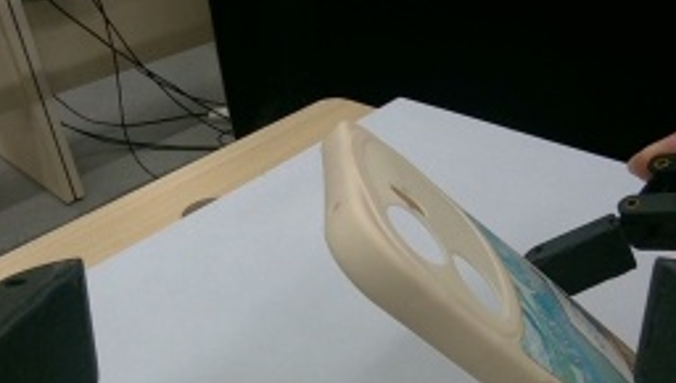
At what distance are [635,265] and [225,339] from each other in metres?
0.219

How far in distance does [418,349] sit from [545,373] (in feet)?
0.640

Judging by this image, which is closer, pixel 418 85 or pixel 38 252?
pixel 38 252

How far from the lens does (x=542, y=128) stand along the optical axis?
43.67 inches

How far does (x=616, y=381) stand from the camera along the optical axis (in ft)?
0.546

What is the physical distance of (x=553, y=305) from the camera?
0.176m

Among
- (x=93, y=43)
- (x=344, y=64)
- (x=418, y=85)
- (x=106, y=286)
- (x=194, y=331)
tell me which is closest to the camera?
(x=194, y=331)

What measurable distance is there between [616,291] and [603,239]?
170 mm

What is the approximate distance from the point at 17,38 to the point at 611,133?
4.522 feet

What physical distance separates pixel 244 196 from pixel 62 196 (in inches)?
58.31

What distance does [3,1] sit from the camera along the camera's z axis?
139.0cm

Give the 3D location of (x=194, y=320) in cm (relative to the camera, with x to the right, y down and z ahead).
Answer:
(-8.9, 8.0, 34.5)

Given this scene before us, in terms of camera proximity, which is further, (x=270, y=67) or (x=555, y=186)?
(x=270, y=67)

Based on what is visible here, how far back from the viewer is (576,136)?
1.059 meters

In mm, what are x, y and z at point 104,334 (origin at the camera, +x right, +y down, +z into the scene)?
(-142, 86, 336)

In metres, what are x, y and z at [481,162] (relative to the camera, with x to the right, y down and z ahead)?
(0.122, -0.024, 0.495)

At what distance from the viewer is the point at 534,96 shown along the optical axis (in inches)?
43.06

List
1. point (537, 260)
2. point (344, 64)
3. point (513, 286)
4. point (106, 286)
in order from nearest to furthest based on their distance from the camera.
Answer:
point (513, 286) → point (537, 260) → point (106, 286) → point (344, 64)

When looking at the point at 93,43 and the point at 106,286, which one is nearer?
the point at 106,286

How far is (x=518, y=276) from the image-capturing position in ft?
0.565

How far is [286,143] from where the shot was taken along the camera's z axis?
58.3 cm

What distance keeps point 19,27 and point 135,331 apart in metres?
1.381

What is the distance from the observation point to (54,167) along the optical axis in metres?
1.666
